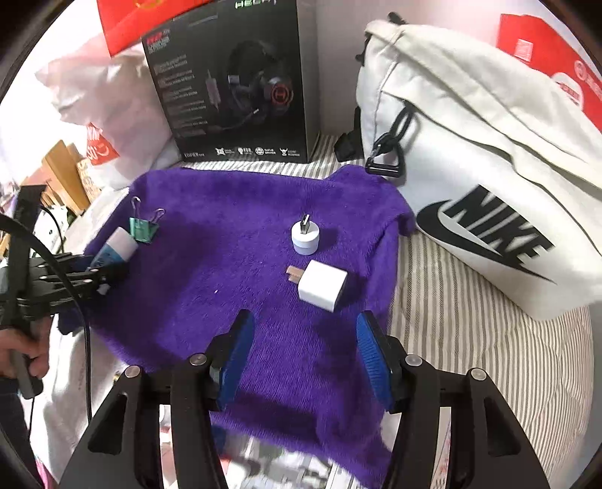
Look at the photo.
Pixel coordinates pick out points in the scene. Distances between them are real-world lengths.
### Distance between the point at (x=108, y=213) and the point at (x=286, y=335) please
36.6 cm

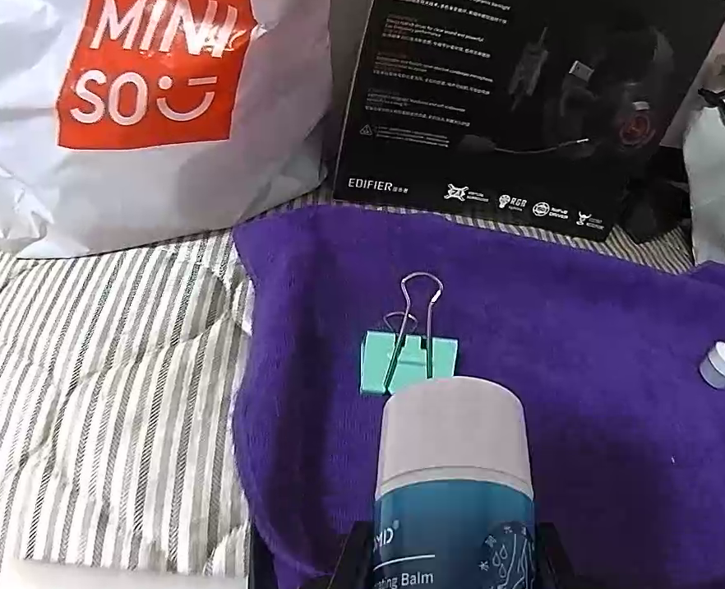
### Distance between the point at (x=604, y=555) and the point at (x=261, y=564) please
14.0 cm

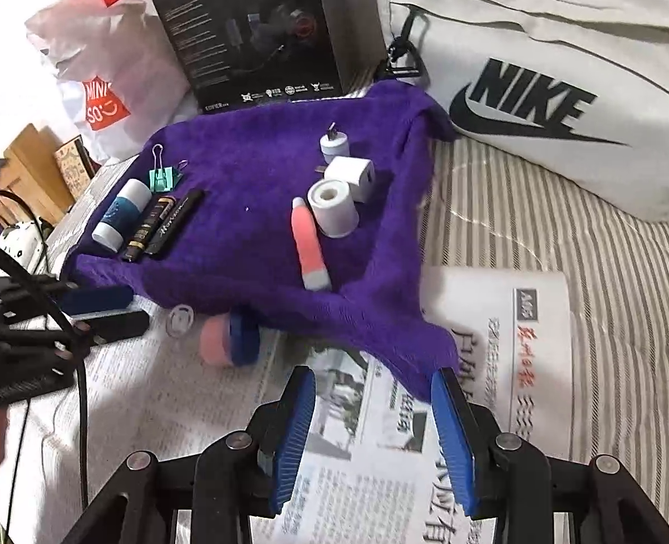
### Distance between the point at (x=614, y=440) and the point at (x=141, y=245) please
39.1 cm

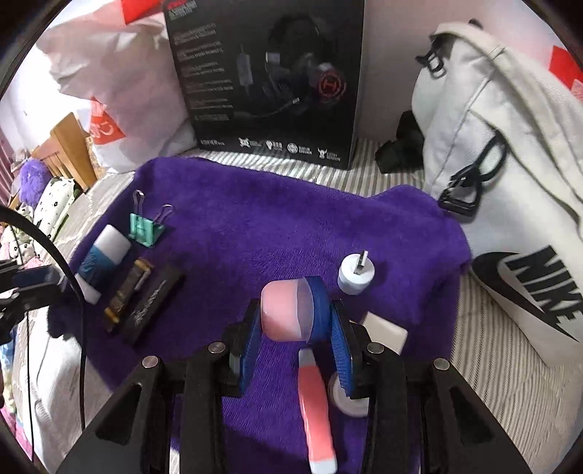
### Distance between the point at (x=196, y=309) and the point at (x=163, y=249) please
7.5 cm

